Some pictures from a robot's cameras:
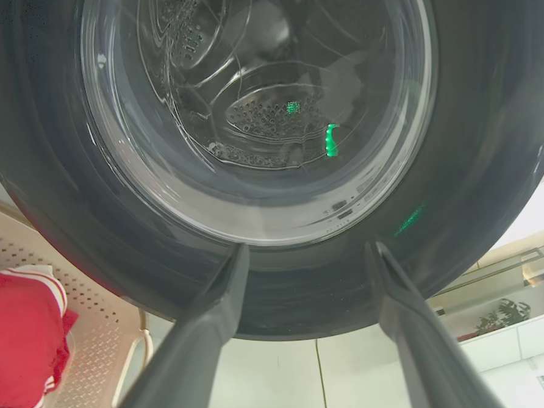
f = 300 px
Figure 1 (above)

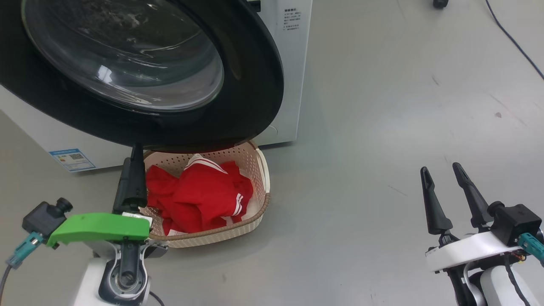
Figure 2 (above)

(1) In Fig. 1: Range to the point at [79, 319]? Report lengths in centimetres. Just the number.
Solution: 40.1
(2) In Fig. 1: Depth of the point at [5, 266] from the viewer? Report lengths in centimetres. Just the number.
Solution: 35.9
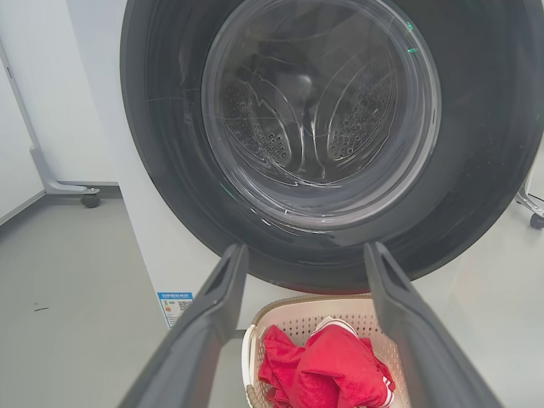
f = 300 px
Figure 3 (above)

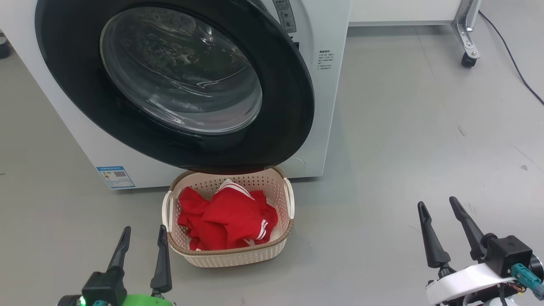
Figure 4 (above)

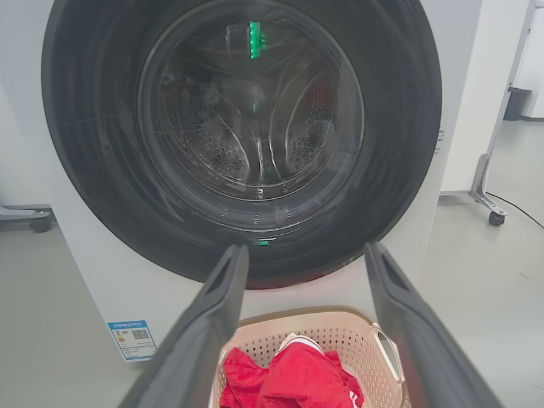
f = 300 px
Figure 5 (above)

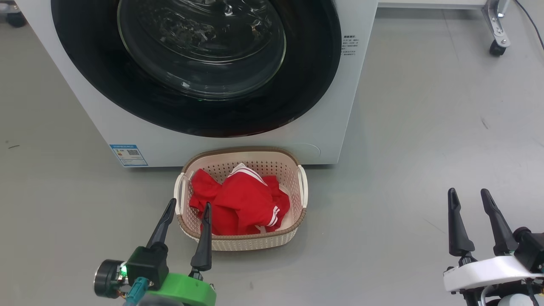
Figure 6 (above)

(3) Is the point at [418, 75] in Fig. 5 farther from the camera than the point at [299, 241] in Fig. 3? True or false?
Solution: False.
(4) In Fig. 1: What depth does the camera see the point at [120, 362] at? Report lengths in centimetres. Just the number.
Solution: 39.7
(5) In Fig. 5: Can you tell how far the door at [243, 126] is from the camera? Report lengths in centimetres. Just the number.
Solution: 44.2
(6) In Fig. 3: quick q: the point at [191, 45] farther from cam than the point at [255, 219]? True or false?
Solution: False.
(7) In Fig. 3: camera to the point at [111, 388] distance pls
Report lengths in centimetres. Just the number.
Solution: 53.2
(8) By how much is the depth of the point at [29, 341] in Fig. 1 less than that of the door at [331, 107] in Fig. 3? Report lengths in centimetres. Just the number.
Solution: 10.9
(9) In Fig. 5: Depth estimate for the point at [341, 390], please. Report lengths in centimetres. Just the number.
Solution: 41.6
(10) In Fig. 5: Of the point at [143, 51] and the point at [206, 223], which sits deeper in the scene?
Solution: point at [206, 223]
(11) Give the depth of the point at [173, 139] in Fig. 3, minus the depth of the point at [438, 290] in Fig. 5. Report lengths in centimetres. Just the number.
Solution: -32.1
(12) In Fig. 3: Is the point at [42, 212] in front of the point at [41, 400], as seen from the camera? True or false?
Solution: False.
